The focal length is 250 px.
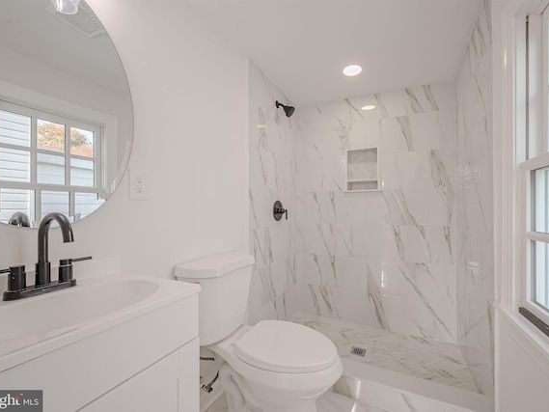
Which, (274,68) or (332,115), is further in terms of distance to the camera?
(332,115)

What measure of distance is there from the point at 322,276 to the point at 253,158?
1.41 metres

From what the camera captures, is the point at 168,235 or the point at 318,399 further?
the point at 318,399

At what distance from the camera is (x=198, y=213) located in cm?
142

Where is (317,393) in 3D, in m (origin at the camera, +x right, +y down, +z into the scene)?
(0.19, 0.80, 1.07)

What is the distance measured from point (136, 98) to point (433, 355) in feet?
8.33

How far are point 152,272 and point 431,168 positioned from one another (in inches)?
86.8

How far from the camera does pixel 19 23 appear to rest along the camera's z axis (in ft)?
2.77

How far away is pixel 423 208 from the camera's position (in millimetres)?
2131

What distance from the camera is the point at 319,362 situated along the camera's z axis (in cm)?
107

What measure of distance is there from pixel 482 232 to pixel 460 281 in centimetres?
78

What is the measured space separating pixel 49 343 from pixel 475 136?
2011 mm

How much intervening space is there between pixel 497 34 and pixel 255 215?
1.66 meters

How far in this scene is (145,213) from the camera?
45.2 inches

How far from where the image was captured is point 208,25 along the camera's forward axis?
5.02 ft

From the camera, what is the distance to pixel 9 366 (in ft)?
1.48

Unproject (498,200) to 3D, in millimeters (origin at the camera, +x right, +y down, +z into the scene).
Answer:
(1015, -26, 1103)

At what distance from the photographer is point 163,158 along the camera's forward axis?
1.22 meters

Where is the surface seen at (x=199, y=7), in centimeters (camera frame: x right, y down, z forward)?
(-41, -109, 141)

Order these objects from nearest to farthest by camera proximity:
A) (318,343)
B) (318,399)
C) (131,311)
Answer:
(131,311) → (318,343) → (318,399)

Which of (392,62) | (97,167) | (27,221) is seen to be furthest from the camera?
(392,62)

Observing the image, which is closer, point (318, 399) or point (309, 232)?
point (318, 399)

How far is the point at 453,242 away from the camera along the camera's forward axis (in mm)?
2033
